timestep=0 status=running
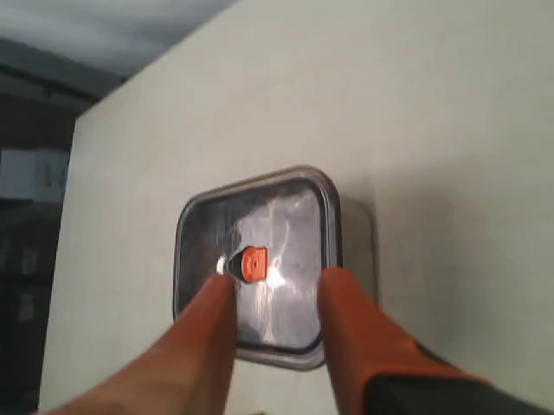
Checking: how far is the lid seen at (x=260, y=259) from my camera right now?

approximately 36.3 centimeters

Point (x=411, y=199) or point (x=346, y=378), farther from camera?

point (x=411, y=199)

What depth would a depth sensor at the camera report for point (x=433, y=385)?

approximately 6.5 centimeters

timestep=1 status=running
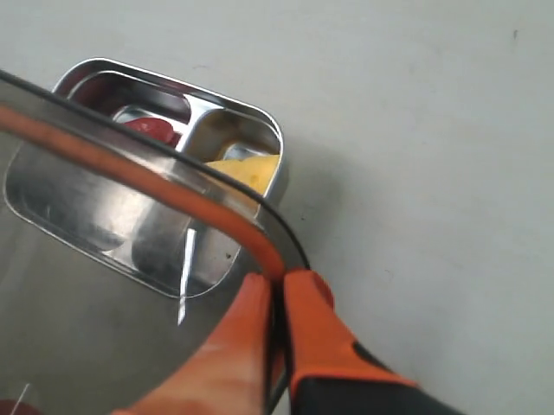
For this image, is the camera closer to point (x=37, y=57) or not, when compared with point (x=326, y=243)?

no

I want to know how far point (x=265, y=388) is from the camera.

approximately 6.8 centimeters

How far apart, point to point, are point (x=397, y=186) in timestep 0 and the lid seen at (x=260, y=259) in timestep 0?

approximately 13.8 centimeters

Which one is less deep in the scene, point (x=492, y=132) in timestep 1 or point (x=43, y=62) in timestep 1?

point (x=492, y=132) in timestep 1

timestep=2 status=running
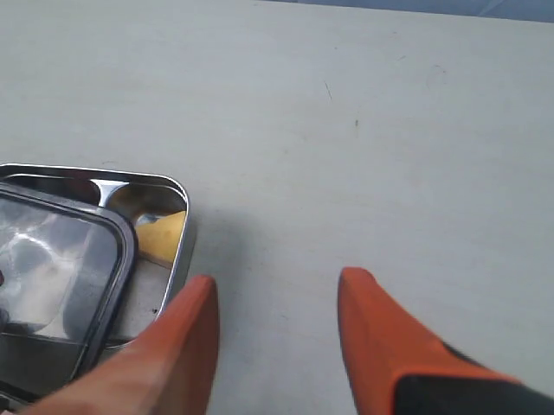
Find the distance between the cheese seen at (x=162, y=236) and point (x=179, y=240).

approximately 4.0 centimeters

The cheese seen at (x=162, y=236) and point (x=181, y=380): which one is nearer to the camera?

point (x=181, y=380)

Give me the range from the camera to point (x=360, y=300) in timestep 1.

approximately 32.6 centimeters

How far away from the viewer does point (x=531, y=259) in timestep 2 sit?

approximately 39.1 centimeters

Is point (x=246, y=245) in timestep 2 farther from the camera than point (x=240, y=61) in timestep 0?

no

